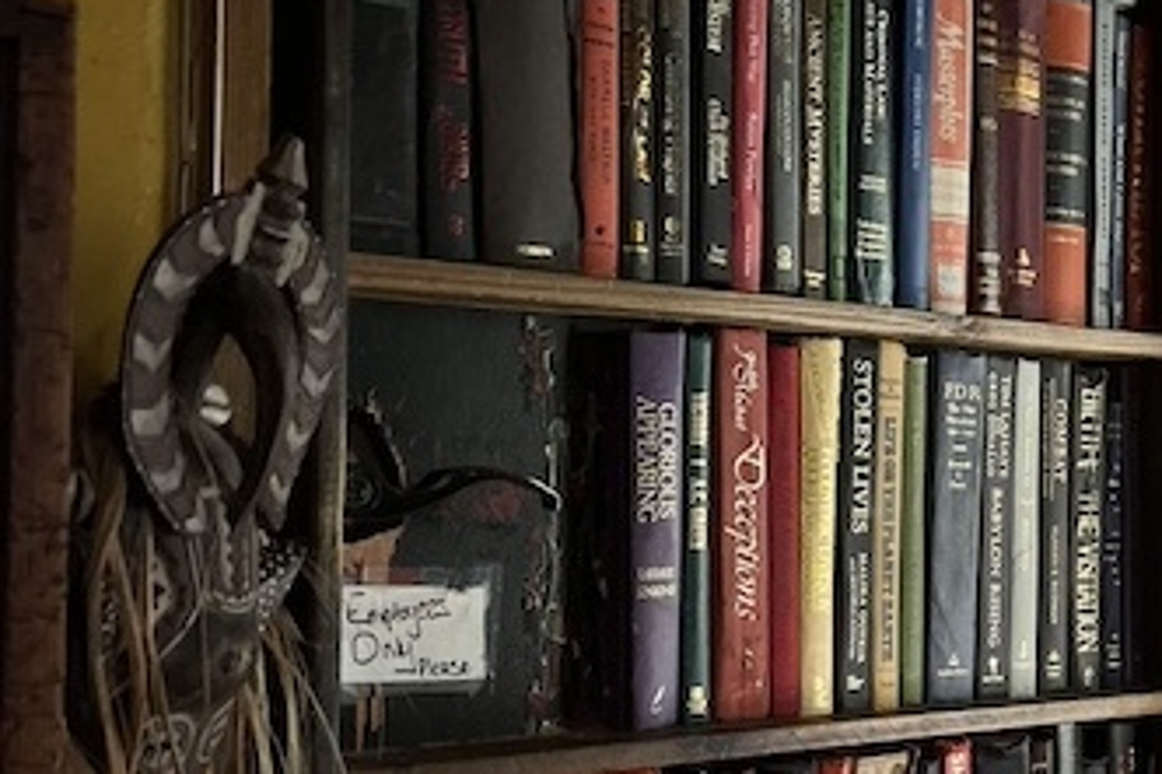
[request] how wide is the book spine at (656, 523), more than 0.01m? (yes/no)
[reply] yes
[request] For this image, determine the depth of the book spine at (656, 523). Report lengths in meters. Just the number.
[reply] 1.7
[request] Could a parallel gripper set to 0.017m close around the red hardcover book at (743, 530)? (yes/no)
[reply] no
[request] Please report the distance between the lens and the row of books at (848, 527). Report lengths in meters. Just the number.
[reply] 1.8
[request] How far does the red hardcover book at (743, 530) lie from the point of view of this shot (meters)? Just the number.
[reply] 1.7
